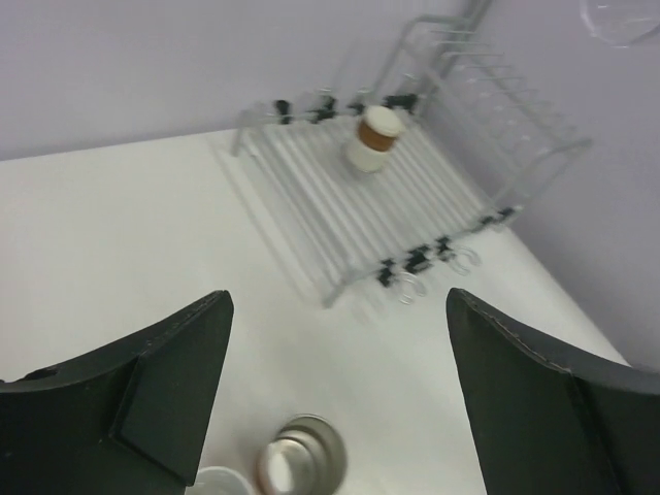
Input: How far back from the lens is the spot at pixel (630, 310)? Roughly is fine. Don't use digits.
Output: Seventy-two centimetres.
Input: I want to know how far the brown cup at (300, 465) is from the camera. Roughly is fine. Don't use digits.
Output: Forty-three centimetres.
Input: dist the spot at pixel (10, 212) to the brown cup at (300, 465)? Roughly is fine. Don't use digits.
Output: Forty-five centimetres.
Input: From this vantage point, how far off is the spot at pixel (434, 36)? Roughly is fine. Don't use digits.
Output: Seventy-eight centimetres.
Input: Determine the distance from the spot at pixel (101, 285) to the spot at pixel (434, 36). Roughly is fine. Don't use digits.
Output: Seventy-two centimetres.
